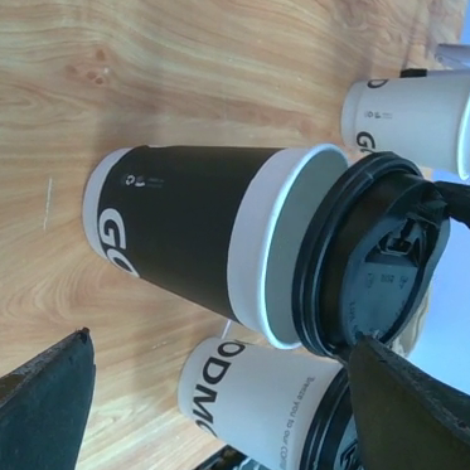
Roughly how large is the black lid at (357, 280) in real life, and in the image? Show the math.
True size ≈ 8.5 cm
Opposite edges: (323, 356), (410, 163)
Size in pixels = √((410 − 323)² + (356 − 163)²) = 212 px
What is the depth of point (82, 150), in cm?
25.6
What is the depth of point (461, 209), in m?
0.228
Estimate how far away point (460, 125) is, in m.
0.429
